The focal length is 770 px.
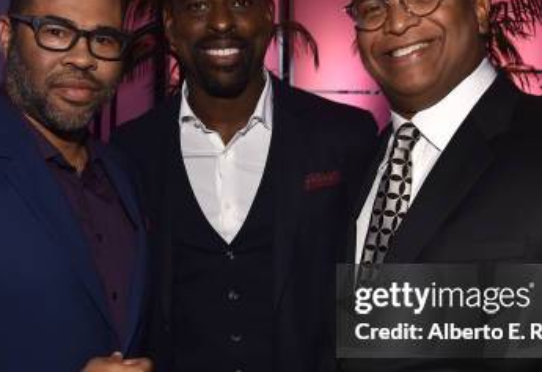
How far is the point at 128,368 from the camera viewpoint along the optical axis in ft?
4.71

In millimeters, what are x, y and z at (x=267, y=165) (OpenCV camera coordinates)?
(-10, -60, 2299)

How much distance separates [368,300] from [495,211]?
326mm

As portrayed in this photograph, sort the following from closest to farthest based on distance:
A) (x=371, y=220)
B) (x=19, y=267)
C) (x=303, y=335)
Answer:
1. (x=19, y=267)
2. (x=371, y=220)
3. (x=303, y=335)

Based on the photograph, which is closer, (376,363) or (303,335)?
(376,363)

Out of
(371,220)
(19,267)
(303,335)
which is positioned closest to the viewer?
(19,267)

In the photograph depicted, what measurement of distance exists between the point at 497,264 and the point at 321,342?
0.74 meters

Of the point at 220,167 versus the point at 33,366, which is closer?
the point at 33,366

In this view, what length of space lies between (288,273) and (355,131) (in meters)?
0.53

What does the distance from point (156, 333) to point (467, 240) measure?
3.30 ft

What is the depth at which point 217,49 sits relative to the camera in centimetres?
241

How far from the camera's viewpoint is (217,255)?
86.7 inches

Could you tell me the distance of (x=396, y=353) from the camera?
156 centimetres

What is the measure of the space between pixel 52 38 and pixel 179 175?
0.72 metres

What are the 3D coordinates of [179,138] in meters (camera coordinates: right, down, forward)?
(-0.29, -0.15, 2.44)

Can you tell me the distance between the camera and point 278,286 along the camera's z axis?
210 cm

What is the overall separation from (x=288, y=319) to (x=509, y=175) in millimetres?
797

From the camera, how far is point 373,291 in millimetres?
1638

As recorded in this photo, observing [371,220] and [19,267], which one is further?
[371,220]

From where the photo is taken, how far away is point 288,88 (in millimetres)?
2505

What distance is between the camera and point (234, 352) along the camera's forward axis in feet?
7.05

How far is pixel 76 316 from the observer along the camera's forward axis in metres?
1.51

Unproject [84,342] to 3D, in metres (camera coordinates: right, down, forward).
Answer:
(-0.37, 0.31, 1.52)
